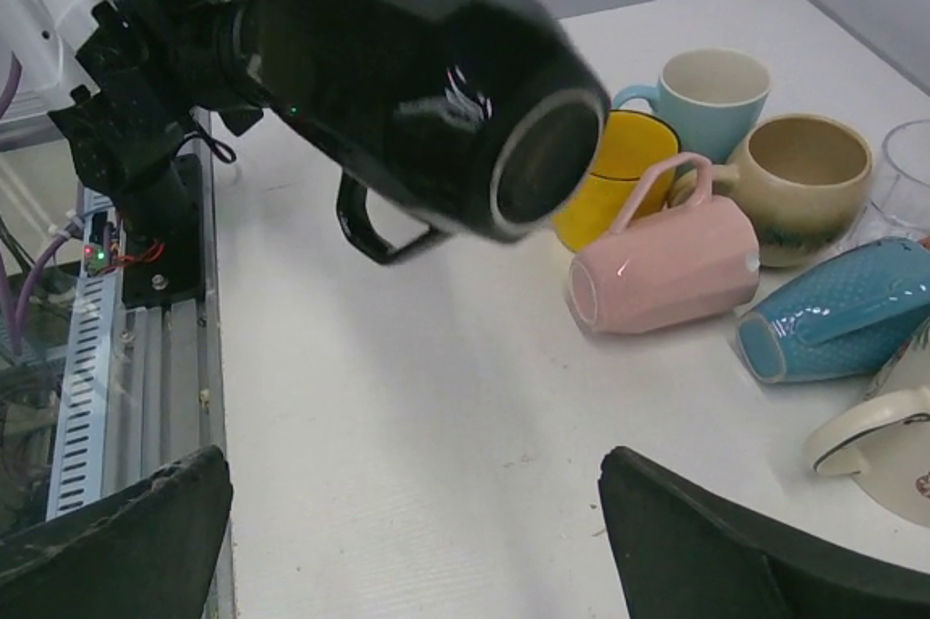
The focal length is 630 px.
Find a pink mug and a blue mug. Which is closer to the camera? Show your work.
Pink mug: at (675, 267), depth ≈ 41.8 cm
Blue mug: at (707, 94), depth ≈ 50.3 cm
Comparison: 41.8 < 50.3
Closer to the camera: pink mug
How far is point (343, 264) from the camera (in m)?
0.55
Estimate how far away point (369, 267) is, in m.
0.54
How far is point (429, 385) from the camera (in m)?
0.47
